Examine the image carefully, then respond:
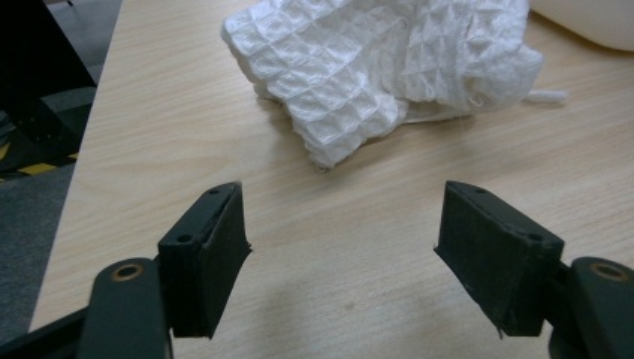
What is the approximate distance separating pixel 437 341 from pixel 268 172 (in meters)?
0.101

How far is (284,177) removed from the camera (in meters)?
0.158

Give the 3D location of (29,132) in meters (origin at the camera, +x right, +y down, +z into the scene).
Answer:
(-1.042, -0.172, 1.165)

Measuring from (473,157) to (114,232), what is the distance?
17.0 cm

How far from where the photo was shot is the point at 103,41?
1710 mm

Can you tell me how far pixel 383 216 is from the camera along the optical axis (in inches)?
5.46

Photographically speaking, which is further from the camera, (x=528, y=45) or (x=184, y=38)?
(x=184, y=38)

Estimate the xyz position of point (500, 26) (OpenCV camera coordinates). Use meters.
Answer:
(0.073, -0.062, 0.129)

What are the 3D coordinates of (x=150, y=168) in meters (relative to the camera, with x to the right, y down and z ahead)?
(-0.088, -0.006, 0.170)

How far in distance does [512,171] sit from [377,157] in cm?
6.1

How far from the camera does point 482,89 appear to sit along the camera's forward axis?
0.135 m

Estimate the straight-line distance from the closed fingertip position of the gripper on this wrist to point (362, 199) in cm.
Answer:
3.4

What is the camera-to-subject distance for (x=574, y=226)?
5.02 inches

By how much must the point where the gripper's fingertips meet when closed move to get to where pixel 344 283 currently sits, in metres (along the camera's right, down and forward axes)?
(0.001, 0.031, 0.008)

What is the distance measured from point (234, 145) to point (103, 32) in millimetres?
2124

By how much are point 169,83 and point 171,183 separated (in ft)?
0.313

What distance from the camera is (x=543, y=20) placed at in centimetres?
23.3

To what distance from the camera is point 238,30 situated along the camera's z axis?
0.142m

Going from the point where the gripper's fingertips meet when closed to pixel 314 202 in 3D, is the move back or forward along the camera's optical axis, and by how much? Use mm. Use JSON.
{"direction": "forward", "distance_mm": 33}

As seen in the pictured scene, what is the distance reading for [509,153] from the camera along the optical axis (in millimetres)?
155

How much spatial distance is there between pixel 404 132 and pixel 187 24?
22.4 cm

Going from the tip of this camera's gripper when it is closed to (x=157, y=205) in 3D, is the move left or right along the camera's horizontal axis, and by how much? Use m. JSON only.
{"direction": "left", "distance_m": 0.085}

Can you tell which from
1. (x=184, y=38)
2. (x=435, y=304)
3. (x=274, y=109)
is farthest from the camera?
(x=184, y=38)

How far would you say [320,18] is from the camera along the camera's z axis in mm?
143

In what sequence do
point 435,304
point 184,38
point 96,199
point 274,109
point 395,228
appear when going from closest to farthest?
point 435,304 → point 395,228 → point 96,199 → point 274,109 → point 184,38

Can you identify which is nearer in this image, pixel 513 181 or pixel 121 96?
pixel 513 181

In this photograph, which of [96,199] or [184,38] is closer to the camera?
[96,199]
